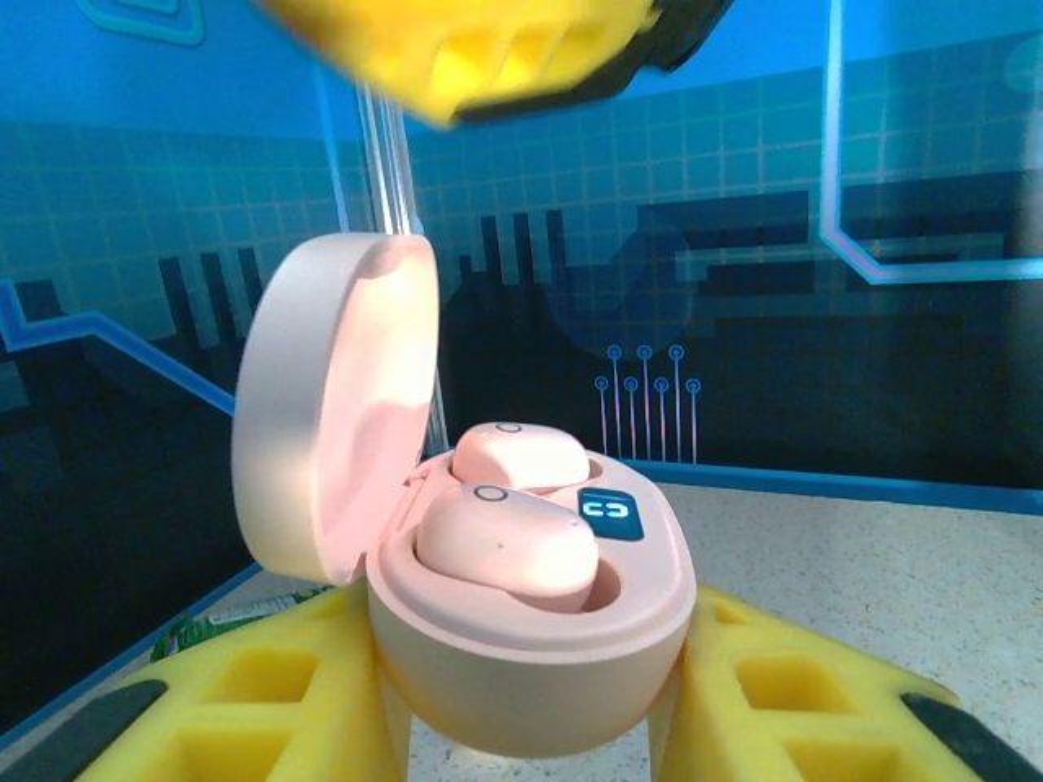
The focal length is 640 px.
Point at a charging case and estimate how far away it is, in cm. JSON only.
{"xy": [509, 676], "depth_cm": 6.0}
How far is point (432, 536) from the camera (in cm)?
7.2
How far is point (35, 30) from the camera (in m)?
0.458
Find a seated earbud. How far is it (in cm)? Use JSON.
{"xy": [519, 544], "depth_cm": 6.8}
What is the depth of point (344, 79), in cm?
74.5
